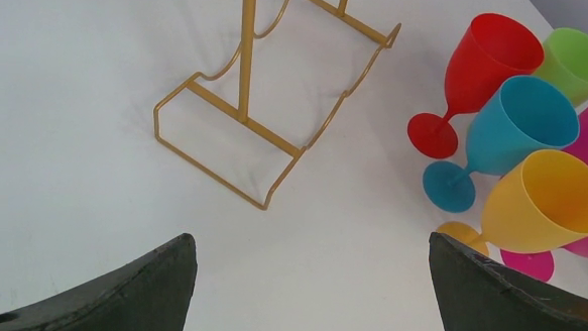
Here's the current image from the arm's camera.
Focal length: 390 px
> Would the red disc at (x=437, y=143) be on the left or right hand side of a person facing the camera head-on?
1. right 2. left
2. left
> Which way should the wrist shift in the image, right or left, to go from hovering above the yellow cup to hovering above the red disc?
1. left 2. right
1. left
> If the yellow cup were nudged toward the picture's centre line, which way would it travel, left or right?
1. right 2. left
2. left
